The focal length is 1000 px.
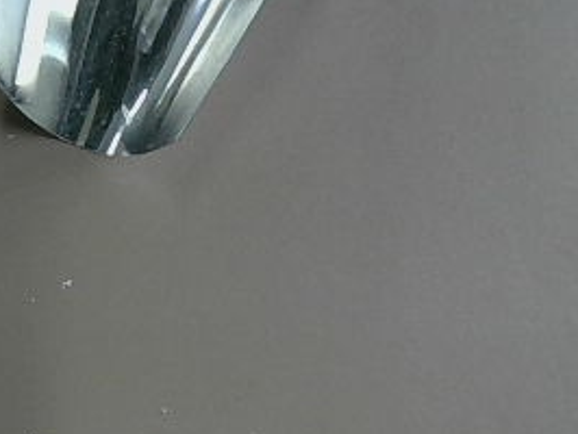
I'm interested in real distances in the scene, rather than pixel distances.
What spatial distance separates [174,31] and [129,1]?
0.058 ft

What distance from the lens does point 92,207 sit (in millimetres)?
339

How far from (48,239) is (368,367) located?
0.12 metres

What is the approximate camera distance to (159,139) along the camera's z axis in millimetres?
323

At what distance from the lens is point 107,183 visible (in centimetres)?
34.0

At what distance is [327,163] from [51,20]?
0.10 m

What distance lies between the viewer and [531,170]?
0.35 meters

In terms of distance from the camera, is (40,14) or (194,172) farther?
(194,172)

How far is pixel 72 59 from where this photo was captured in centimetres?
32.3

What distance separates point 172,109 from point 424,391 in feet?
0.42

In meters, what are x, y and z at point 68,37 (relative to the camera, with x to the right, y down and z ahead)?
(-0.071, -0.057, 0.322)

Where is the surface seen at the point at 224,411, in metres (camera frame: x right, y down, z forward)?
(-0.022, 0.066, 0.339)

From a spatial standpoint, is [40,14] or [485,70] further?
[485,70]

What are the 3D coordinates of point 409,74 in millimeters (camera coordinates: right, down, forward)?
(41, -48, 350)

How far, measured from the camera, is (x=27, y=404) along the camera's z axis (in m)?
0.33

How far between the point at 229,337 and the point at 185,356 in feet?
0.05

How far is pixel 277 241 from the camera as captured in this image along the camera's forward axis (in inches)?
13.53

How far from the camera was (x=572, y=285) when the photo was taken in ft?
1.15

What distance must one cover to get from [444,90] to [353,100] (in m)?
0.03

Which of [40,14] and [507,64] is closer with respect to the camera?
[40,14]

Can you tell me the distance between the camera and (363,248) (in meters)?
0.35
